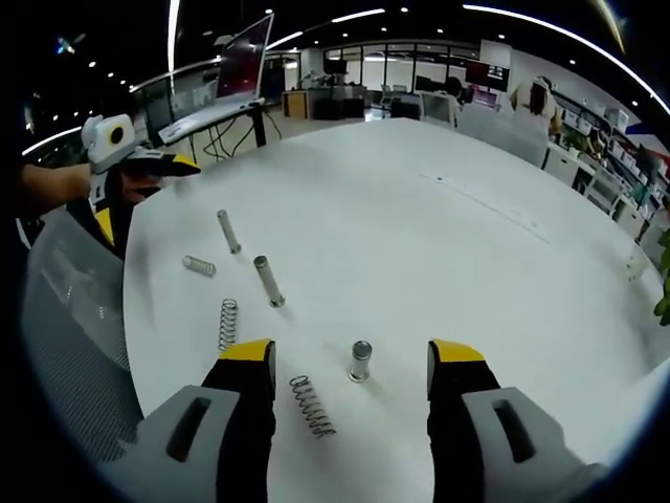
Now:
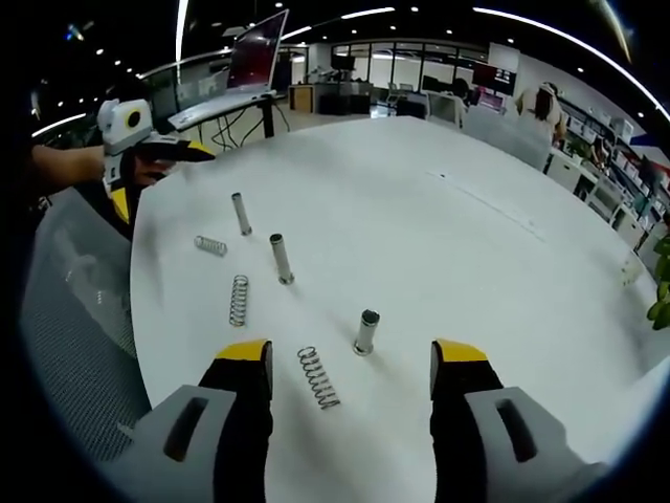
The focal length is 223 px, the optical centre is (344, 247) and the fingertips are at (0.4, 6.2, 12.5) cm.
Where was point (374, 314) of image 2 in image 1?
[365, 347]
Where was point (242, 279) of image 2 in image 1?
[230, 303]
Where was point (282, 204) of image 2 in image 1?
[272, 218]
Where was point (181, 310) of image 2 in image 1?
[172, 334]
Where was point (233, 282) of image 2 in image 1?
[222, 306]
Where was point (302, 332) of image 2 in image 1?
[294, 357]
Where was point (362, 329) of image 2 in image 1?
[355, 361]
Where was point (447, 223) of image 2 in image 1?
[446, 229]
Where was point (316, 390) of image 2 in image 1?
[311, 419]
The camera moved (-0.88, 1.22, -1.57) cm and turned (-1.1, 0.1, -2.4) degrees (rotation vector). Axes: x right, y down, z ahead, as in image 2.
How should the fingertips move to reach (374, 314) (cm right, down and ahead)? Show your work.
Match in image 1: (365, 347)
Lens distortion: too large to triangulate
Estimated depth ~ 13.5 cm
Right of the camera ~ 1.9 cm
Down from the camera ~ 4.2 cm
From the fingertips = (right, down, depth) - fingertips = (1.9, 4.2, 13.5) - (0.4, 6.2, 12.5) = (1.5, -2.0, 1.0) cm
Between the fingers? no
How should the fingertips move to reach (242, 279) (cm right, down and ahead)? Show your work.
Match in image 1: (230, 303)
Lens distortion: too large to triangulate
Estimated depth ~ 20.7 cm
Right of the camera ~ -10.4 cm
Down from the camera ~ 3.2 cm
From the fingertips = (right, down, depth) - fingertips = (-10.4, 3.2, 20.7) - (0.4, 6.2, 12.5) = (-10.8, -3.0, 8.2) cm
Between the fingers? no
